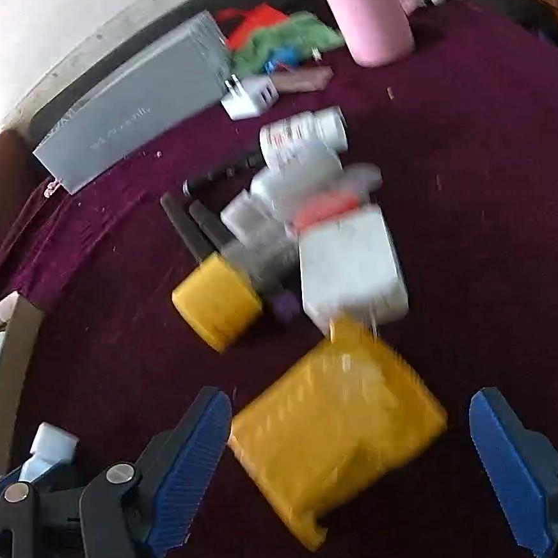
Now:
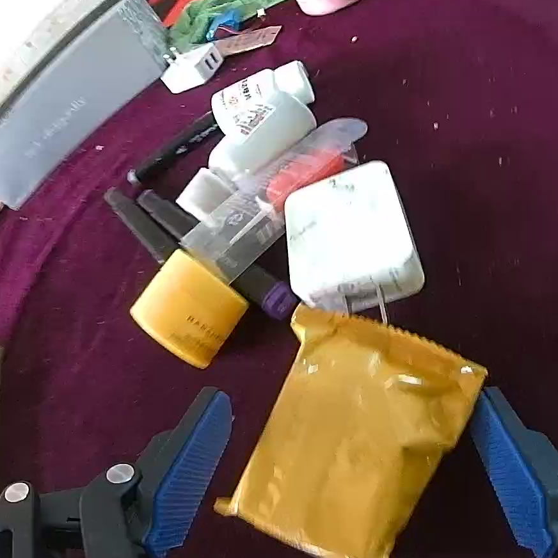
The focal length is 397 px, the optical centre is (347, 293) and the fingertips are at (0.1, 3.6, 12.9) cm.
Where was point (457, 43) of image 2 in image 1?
[477, 111]
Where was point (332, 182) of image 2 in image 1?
[338, 224]
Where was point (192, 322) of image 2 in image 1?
[219, 315]
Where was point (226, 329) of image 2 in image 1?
[245, 327]
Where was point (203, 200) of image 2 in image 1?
[241, 220]
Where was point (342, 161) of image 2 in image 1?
[356, 205]
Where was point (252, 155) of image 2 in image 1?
[285, 189]
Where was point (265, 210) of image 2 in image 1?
[290, 238]
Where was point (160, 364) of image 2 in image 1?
[188, 346]
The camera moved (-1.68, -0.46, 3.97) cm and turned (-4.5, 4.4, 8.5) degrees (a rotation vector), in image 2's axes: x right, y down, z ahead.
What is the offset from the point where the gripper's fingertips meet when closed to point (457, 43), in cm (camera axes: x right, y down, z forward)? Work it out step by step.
Same point in image 1: (477, 111)
Lens distortion: too large to triangulate
Depth by eye ≈ 19.9 cm
Right of the camera ≈ 6.7 cm
Down from the camera ≈ -15.2 cm
From the fingertips = (right, down, depth) − fingertips = (6.7, -15.2, 19.9) − (0.1, 3.6, 12.9) = (6.6, -18.8, 7.0) cm
Between the fingers? no
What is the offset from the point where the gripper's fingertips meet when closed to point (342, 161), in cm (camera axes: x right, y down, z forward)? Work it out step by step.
Same point in image 1: (356, 205)
Lens distortion: small
Corrected for the turn = (356, 205) rotated by (4.5, -4.4, -8.5) degrees = (310, 173)
Shift in x = 310 − 342 = -32 px
Pixels from centre = 310 − 347 = -37 px
Depth = (focal length × move right − pixels from centre × move ahead) ÷ shift = (397 × (-1.68) − (-37) × 3.97) ÷ (-32) = (-666.96 − (-146.89)) ÷ (-32) = -520.07 ÷ (-32) = 16.3 cm
Right of the camera ≈ -0.2 cm
Down from the camera ≈ -5.6 cm
From the fingertips = (right, down, depth) − fingertips = (-0.2, -5.6, 16.3) − (0.1, 3.6, 12.9) = (-0.3, -9.2, 3.4) cm
Between the fingers? no
